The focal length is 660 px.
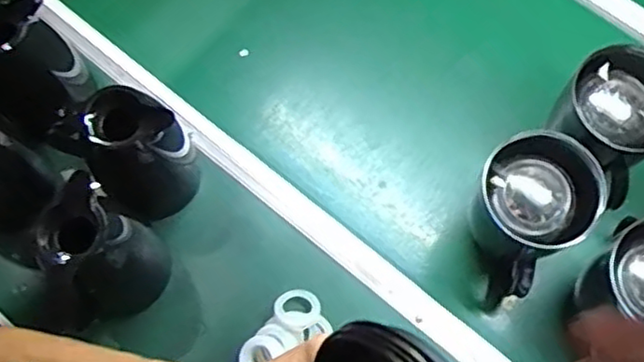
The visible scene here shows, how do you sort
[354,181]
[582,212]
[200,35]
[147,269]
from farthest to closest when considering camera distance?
[200,35] > [354,181] > [147,269] > [582,212]

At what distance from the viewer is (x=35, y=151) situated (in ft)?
2.832

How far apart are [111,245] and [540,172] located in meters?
0.485

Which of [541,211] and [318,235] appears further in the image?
[318,235]

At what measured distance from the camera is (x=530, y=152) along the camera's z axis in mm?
731

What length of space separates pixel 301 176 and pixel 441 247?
0.693 ft

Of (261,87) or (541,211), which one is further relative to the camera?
(261,87)

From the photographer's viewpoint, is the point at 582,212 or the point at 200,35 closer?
the point at 582,212

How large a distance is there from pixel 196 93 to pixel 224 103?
44mm

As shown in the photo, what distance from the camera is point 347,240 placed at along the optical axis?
851mm

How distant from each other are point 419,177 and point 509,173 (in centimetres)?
17.5

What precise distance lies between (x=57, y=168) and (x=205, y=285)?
0.816 ft

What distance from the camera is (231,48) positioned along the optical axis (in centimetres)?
97.6

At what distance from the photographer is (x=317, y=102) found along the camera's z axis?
933 mm

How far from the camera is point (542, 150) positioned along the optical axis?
2.388 feet

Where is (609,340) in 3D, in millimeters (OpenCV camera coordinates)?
(108, 60, 250)

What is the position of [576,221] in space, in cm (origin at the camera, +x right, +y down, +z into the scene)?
(27.4, 4.4, 71.5)

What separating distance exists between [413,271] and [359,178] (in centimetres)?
14.3

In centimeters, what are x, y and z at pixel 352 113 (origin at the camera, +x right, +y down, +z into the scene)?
(4.2, -9.4, 92.3)

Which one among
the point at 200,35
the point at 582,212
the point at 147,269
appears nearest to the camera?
the point at 582,212

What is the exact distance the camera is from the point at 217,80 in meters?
0.963

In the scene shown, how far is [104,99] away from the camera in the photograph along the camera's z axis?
0.736m

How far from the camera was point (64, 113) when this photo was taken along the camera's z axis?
2.402 feet
